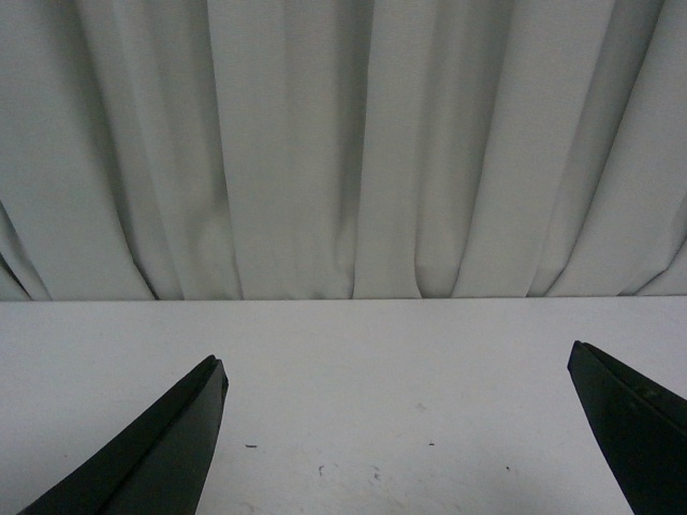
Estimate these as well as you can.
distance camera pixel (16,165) I'd say 44.9 cm.
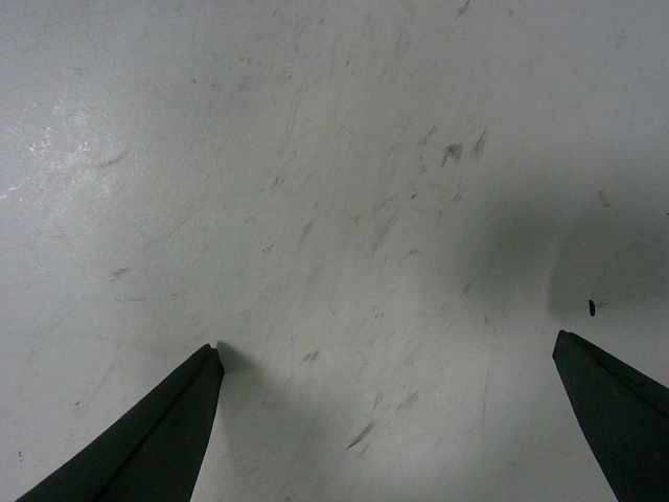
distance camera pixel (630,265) I'd say 11.6 cm.
